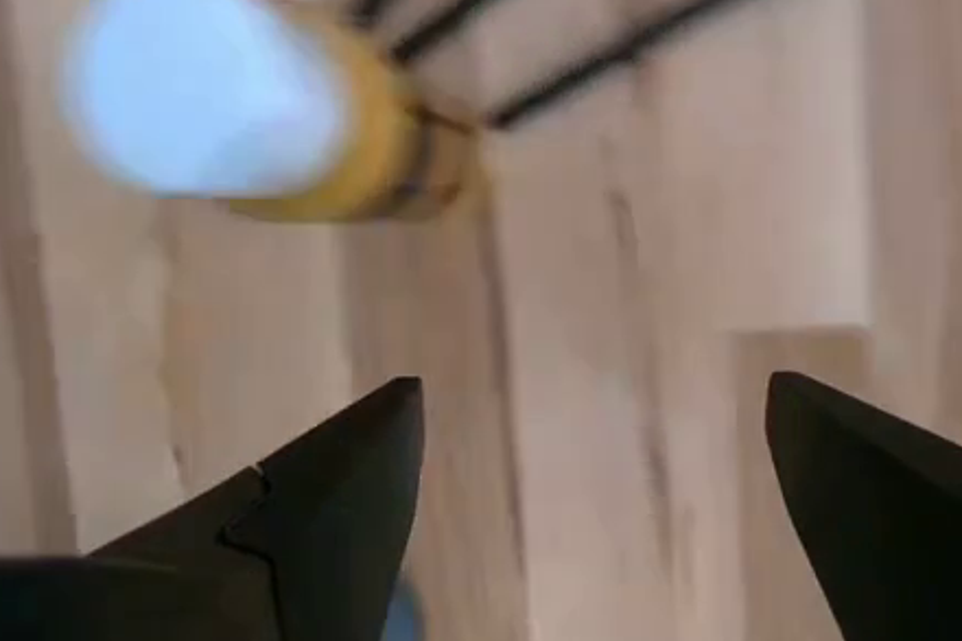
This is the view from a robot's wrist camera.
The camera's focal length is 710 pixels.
Operator: Which way should the camera turn, right or left, for the white cap located at <204, 88> to leave the frame before whatever is at the centre of the current view does?
Robot: Right.
Operator: If someone looks at a mirrored copy of this photo, which side, left or right, should they search for the white cap located at <204, 88>?
Robot: Right.
Operator: Seen from the wrist camera, should the robot steer its gripper left or right to retreat from the bottle located at <243, 103>?
Robot: Right.
Operator: Annotating this image, I draw a line starting at the bottle located at <243, 103> and ending at the gripper. Does it head left or right?
Robot: Right.
